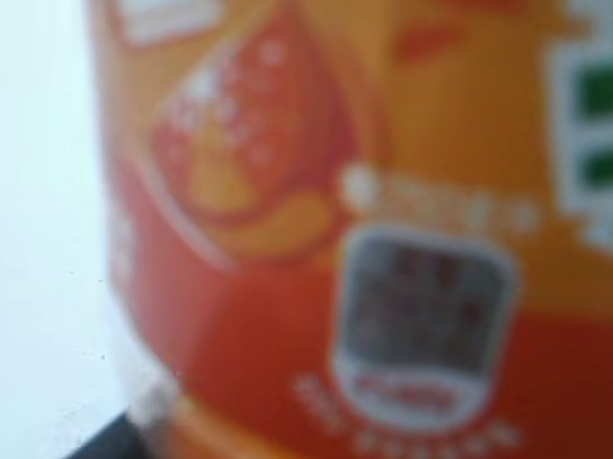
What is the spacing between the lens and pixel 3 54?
1.055 ft

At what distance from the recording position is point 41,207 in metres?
0.241

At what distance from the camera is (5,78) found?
305 millimetres

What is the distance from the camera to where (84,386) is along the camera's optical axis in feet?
0.605

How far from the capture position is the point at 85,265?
22.1cm

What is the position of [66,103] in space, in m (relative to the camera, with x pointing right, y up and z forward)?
(-0.092, 0.049, 0.296)

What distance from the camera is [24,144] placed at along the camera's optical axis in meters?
0.268

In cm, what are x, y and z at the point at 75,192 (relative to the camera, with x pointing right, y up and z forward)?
(-7.5, 1.2, 24.9)

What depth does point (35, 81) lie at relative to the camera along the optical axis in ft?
1.007

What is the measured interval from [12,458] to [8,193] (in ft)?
0.337

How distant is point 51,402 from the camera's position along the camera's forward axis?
7.08 inches

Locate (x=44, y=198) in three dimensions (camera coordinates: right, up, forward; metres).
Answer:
(-0.083, 0.010, 0.245)

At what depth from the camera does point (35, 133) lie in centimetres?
27.5
